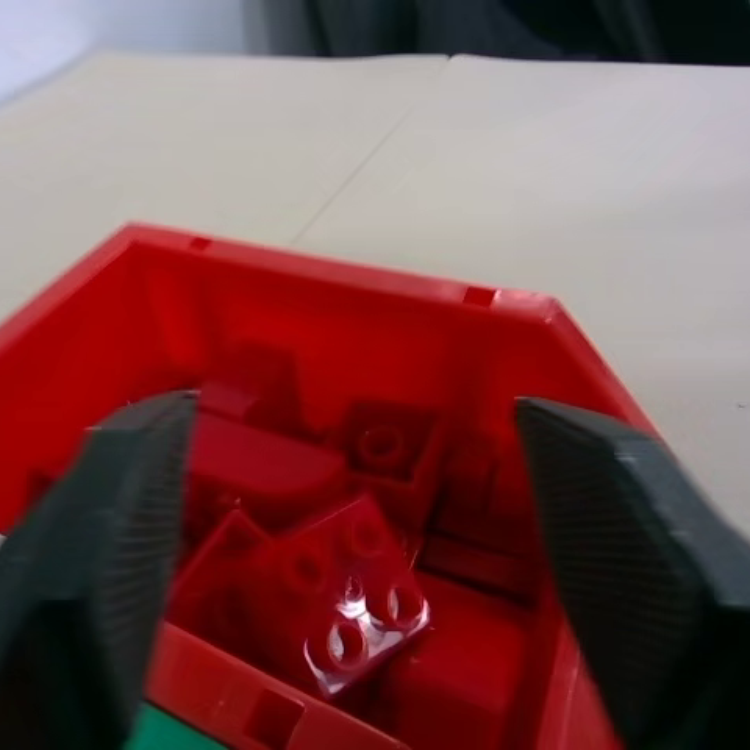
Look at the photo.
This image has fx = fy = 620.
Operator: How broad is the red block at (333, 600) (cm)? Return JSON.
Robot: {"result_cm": 4.1}
